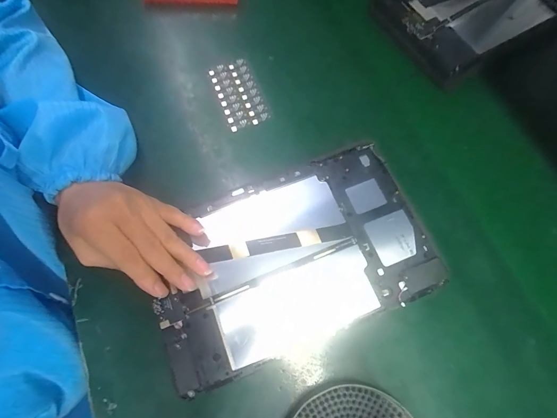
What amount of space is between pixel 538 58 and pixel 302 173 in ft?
1.127

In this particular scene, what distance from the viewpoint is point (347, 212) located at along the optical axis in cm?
29.2

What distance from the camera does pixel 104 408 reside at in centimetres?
26.2

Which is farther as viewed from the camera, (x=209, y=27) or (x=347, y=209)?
(x=209, y=27)

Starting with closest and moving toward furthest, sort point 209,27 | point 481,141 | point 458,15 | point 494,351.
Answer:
point 494,351, point 481,141, point 458,15, point 209,27

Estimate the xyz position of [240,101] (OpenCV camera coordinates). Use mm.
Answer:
(-44, -124, 365)

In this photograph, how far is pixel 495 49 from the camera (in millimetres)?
378

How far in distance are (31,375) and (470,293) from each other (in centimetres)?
39.2

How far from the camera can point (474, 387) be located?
26.8cm

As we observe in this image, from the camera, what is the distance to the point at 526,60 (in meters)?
0.386

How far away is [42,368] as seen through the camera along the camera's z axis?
27.0cm

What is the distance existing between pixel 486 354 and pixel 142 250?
0.309 metres

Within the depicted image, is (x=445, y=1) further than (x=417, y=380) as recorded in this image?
Yes

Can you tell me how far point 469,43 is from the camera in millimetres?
374

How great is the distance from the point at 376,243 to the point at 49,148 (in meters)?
0.296

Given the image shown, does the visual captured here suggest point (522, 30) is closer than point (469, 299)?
No

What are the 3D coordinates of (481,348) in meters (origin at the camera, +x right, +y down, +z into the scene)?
(0.182, 0.124, 0.281)

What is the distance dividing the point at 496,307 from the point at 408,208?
0.403 feet

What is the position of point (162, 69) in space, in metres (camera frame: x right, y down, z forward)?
(-0.228, -0.276, 0.622)

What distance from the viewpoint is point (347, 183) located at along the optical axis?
0.302m

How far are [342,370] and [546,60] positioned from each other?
17.36 inches

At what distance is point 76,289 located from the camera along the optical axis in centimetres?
29.3

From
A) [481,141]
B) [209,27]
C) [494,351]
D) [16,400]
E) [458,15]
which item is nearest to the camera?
[16,400]
